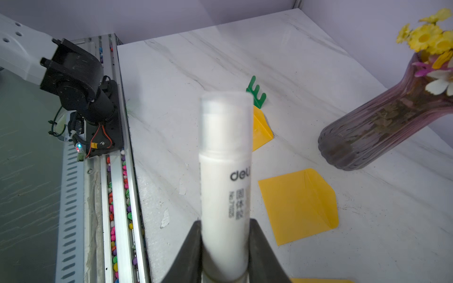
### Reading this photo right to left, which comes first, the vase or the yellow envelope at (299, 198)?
The vase.

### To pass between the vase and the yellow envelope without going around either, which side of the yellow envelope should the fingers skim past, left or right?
Right.

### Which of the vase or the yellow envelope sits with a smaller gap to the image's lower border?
The yellow envelope.

